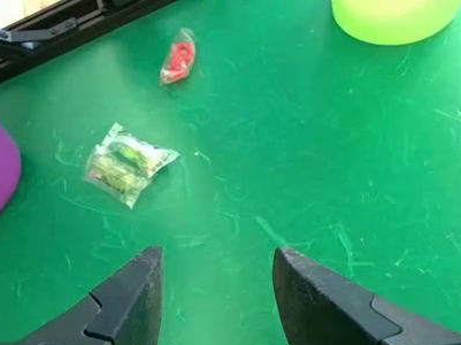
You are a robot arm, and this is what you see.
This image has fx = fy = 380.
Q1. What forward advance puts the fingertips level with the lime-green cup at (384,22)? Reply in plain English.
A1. The remaining forward travel before the fingers are even with the lime-green cup at (384,22) is 25.5 centimeters.

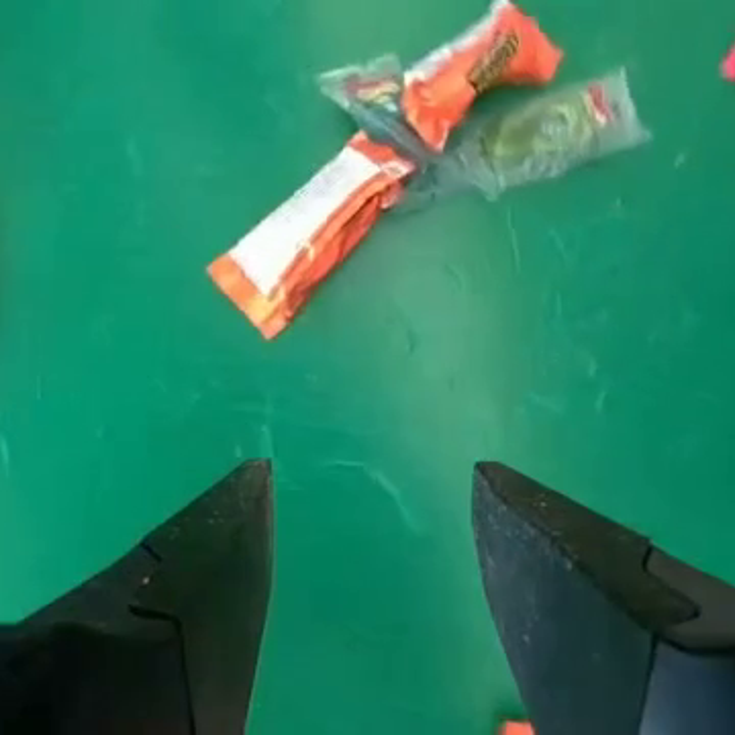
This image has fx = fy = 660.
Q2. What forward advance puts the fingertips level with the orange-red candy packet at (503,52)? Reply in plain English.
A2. The remaining forward travel before the fingers are even with the orange-red candy packet at (503,52) is 19.4 centimeters.

